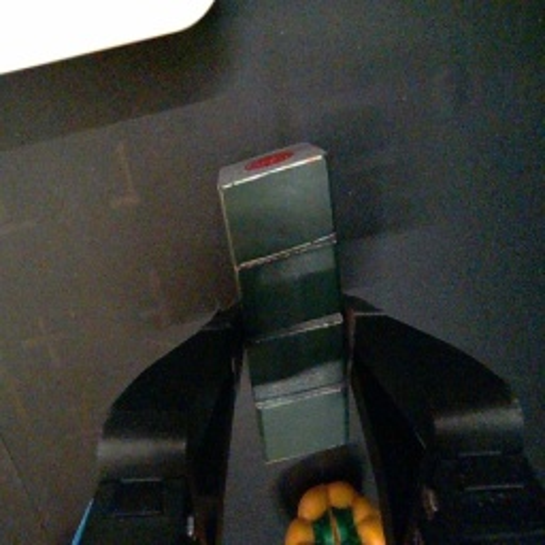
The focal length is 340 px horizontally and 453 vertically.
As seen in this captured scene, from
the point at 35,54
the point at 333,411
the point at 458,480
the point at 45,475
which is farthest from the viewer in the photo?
the point at 45,475

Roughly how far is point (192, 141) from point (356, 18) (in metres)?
0.08

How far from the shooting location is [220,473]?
0.340 feet

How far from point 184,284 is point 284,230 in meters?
0.06

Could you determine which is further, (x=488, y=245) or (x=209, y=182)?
(x=488, y=245)

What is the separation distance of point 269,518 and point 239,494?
23 mm

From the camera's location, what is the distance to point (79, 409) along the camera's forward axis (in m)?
0.16

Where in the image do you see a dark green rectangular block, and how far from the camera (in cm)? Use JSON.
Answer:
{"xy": [284, 288], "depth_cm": 11.8}

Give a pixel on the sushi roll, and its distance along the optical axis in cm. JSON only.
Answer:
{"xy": [328, 516], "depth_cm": 17.3}

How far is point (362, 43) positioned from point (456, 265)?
0.302ft

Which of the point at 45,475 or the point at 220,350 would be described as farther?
the point at 45,475

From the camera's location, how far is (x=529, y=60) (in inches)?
5.74

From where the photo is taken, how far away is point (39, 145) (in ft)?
0.43

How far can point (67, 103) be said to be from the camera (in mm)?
128

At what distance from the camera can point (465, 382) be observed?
0.254ft

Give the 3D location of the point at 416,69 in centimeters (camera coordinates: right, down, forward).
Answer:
(6.0, -6.4, 14.1)

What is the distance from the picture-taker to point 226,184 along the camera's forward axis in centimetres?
10.9

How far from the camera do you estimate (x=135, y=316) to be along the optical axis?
5.97 inches

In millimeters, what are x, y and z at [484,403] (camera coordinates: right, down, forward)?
(46, 22, 73)
